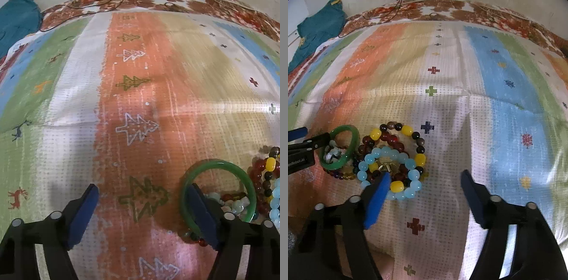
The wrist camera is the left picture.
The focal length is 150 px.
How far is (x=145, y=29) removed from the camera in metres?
0.25

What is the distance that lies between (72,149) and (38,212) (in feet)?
0.24

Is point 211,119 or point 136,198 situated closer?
point 136,198

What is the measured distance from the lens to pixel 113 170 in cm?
12.7

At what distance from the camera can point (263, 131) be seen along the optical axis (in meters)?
0.14

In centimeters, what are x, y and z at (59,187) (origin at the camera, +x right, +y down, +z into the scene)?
(-7.4, 4.2, 11.7)

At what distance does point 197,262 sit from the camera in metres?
0.09

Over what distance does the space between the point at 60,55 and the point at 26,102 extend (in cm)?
11.4

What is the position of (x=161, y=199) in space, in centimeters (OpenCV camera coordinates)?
(1.8, 4.9, 11.5)

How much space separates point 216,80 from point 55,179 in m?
0.23

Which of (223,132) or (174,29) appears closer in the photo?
(223,132)

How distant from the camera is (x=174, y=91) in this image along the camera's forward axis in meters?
0.17

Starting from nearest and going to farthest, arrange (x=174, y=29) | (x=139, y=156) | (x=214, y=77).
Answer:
1. (x=139, y=156)
2. (x=214, y=77)
3. (x=174, y=29)

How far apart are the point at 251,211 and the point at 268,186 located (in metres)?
0.04

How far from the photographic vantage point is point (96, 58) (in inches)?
7.91

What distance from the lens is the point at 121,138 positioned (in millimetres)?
141

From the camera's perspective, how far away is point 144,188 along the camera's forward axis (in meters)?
0.12

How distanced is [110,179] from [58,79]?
167 millimetres

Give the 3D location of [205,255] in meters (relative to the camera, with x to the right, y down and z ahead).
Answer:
(0.056, 0.098, 0.089)

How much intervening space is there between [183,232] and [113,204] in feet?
0.20

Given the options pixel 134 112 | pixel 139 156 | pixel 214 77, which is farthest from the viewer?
pixel 214 77

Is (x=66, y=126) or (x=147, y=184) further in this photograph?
(x=66, y=126)

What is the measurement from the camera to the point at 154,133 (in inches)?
5.63
